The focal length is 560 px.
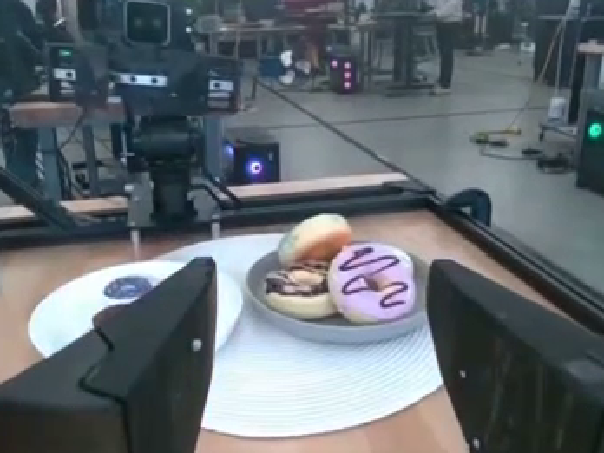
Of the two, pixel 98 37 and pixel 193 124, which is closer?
pixel 98 37

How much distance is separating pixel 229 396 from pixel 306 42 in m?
4.955

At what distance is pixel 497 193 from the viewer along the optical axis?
11.593ft

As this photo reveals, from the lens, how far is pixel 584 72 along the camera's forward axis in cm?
396.2

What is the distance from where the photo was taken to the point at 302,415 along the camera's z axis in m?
0.422

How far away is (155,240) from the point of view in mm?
730

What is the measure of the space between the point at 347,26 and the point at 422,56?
2.641 ft

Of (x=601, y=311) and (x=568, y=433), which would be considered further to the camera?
(x=601, y=311)

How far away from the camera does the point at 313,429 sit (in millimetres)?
408

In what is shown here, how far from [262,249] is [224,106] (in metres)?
0.201

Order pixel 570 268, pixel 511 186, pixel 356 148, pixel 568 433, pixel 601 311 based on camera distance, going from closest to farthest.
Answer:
pixel 568 433 → pixel 601 311 → pixel 570 268 → pixel 511 186 → pixel 356 148

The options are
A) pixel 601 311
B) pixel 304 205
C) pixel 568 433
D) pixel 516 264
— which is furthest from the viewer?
pixel 304 205

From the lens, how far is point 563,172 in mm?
3860

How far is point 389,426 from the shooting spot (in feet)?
1.354

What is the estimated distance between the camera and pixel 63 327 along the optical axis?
51.2cm

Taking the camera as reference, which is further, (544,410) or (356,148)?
(356,148)

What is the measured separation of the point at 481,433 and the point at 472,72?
585.1cm

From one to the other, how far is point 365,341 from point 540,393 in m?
0.435

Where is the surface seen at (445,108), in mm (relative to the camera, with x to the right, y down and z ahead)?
(1330, -1108, 5329)

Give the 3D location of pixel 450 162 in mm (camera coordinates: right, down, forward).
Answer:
(1065, -469, 4140)

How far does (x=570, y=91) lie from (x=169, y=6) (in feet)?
14.478

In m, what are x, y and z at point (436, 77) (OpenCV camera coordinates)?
(1.283, -1.436, 5.449)

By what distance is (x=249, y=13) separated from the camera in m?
4.830
